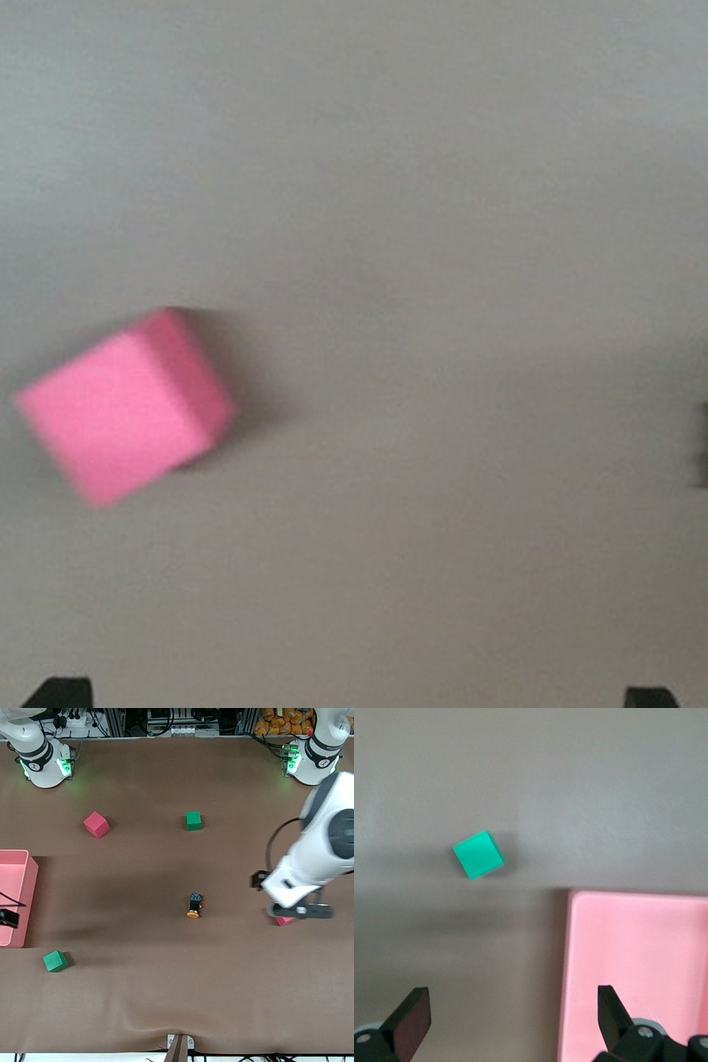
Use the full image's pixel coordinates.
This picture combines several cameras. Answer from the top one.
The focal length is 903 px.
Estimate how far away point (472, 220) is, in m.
0.417
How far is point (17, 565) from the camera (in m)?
0.461
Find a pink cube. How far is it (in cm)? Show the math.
Location: (124, 407)
Edge pixels: (55, 457), (210, 361)
Size in pixels = √((210 - 55)² + (457 - 361)²) = 182 px
True size ≈ 8.3 cm
Distance = focal length · true size / size in pixels = 903 · 8.3 / 182 = 41.2 cm
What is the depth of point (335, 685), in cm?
48.1
